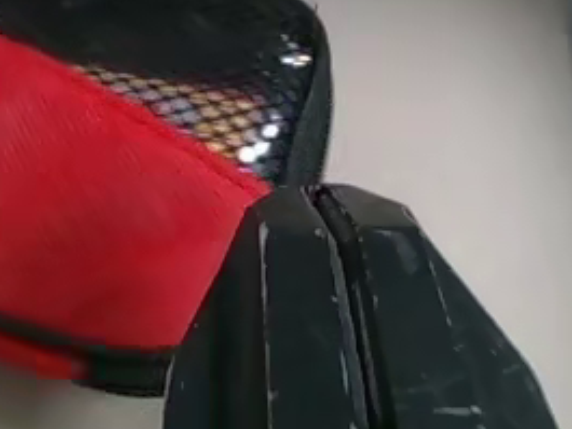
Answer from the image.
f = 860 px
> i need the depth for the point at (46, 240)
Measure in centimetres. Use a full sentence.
From the viewpoint of this photo, the point at (46, 240) is 16.3 cm away.
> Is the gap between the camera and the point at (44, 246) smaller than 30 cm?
Yep
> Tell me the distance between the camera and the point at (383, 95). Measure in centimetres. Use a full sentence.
The camera sees the point at (383, 95) at a depth of 24.0 cm.
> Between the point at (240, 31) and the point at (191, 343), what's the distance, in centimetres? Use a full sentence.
The real-world distance between the point at (240, 31) and the point at (191, 343) is approximately 14.6 cm.
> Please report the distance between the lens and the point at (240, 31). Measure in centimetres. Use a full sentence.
The point at (240, 31) sits 20.8 cm from the camera.
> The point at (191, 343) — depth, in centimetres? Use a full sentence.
Measured from the camera, the point at (191, 343) is 7.3 cm away.
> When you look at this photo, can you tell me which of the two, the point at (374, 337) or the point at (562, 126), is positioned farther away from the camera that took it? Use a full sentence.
Comparing how far the point at (374, 337) and the point at (562, 126) are from the camera, the farther is the point at (562, 126).
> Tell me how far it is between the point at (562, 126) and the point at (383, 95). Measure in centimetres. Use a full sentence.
The point at (562, 126) and the point at (383, 95) are 5.4 cm apart.
